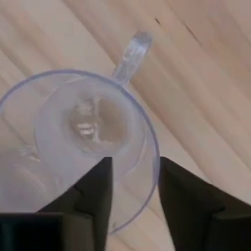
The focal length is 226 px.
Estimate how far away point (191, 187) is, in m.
0.074
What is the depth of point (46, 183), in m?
0.186
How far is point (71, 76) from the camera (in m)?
0.168
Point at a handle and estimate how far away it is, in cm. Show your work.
Pixel: (132, 52)
Opposite edges: (118, 81), (146, 33)
Span in pixels = √((146 − 118)² + (81 − 33)²) = 56 px
Actual span ≈ 3.9 cm
Depth = focal length × actual span ÷ span in pixels = 226 × 3.9 ÷ 56 = 15.7 cm
